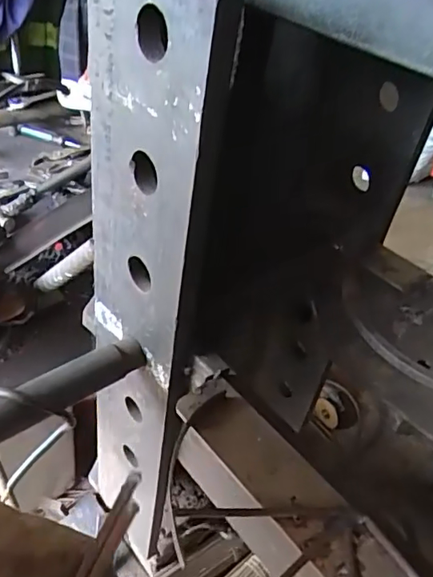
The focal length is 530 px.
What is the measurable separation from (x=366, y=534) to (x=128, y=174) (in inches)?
11.45

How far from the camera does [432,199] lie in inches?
107.22

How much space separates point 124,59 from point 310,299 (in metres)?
0.410

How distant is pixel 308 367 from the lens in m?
0.778

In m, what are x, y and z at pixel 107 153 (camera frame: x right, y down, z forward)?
(-0.084, -0.104, 0.400)

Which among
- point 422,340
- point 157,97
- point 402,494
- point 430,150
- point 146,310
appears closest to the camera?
point 157,97

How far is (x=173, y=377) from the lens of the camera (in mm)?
457

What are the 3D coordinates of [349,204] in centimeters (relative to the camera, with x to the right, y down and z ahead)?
(15.6, -9.9, 63.1)

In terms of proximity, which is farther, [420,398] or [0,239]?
[0,239]

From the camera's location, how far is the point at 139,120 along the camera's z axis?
0.349 meters

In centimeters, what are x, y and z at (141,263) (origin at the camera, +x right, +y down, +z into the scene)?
(-6.2, -2.0, 42.8)

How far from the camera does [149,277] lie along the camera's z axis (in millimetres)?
433

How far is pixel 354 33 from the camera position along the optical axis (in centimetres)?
30.9

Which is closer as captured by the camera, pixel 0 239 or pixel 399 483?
pixel 0 239

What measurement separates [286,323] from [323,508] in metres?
0.388

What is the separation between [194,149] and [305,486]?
0.233m

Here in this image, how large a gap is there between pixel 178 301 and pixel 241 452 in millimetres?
120

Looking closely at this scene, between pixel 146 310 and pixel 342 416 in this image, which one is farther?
pixel 342 416

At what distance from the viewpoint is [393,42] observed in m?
0.294

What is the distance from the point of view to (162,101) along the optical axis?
322 millimetres

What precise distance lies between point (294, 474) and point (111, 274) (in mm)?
228

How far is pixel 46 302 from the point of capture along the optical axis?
2.217 feet

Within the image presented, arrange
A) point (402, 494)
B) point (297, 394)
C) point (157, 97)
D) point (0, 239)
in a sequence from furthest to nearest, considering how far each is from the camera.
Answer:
point (402, 494)
point (297, 394)
point (0, 239)
point (157, 97)
